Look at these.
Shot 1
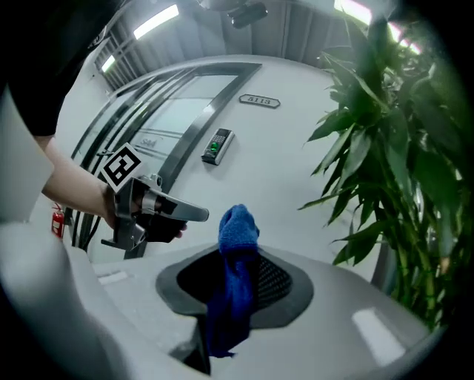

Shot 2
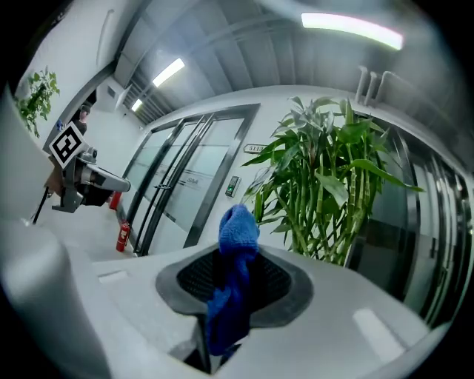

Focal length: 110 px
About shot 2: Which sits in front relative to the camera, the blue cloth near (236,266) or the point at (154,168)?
blue cloth near (236,266)
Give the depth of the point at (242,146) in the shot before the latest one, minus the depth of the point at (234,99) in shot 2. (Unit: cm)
-122
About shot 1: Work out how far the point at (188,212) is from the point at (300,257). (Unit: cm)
40
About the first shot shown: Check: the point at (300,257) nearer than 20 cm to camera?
no
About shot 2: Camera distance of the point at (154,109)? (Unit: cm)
290
